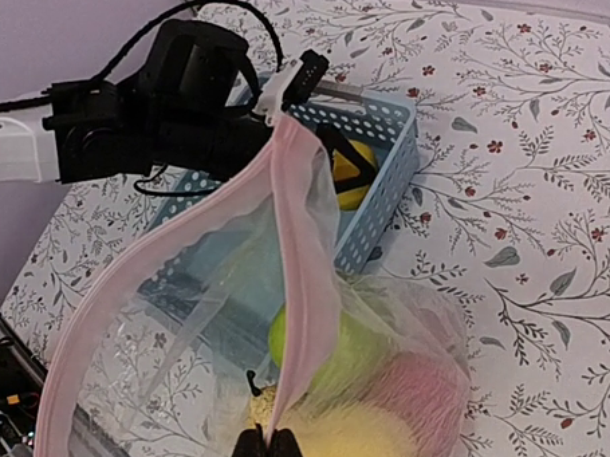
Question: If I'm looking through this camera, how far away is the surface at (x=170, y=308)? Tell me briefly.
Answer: Estimated at 19.6 inches.

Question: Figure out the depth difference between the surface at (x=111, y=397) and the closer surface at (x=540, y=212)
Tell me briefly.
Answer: Roughly 3.2 inches farther from the camera.

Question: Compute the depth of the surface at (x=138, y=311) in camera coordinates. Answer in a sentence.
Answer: The depth is 20.7 inches.

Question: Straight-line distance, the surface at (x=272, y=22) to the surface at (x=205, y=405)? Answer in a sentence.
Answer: It's about 23.1 inches.

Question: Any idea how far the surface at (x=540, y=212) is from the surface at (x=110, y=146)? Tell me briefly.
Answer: Just about 15.2 inches.

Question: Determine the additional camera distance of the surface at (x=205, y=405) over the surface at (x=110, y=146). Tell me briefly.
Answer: Estimated 4.7 inches.

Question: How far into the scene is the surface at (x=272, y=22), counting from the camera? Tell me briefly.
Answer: Estimated at 27.5 inches.

